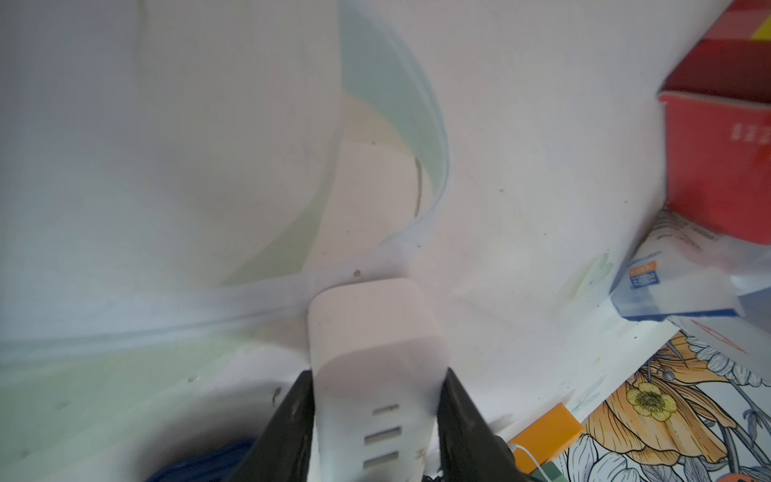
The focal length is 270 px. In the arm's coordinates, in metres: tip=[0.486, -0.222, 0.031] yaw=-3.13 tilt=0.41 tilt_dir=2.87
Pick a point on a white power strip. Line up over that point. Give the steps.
White power strip: at (376, 325)
Where the gripper would land: (377, 386)
Error right in the image ≈ -0.002 m
Error up in the image ≈ 0.033 m
Image right, in the arm's axes = (cos(yaw), sin(yaw)) = (cos(-3.13), sin(-3.13)) = (-1.000, -0.012)
Image up, in the arm's axes = (-sin(yaw), cos(yaw)) = (0.012, -1.000)
Move = error right · image right + error up · image up = -0.002 · (-1.000, -0.012) + 0.033 · (0.012, -1.000) = (0.002, -0.033) m
Target = tip + move = (0.486, -0.222) + (0.002, -0.033) = (0.488, -0.255) m
Distance to move = √(0.002² + (-0.033)²) = 0.033 m
Lined up already (within 0.02 m)? 0.033 ≥ 0.02, so no
